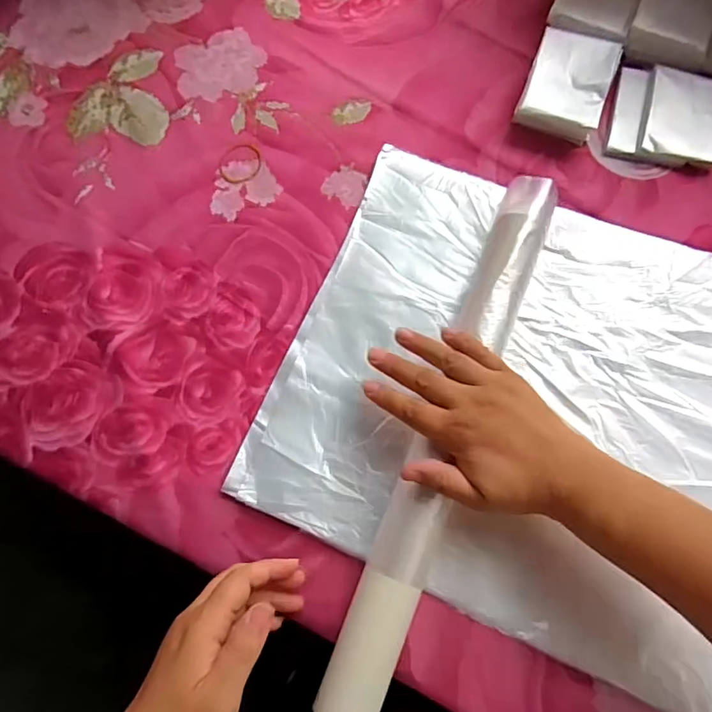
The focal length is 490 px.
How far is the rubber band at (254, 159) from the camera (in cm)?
43.5
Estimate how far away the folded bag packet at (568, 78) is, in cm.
42.0
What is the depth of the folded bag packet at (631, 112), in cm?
41.4
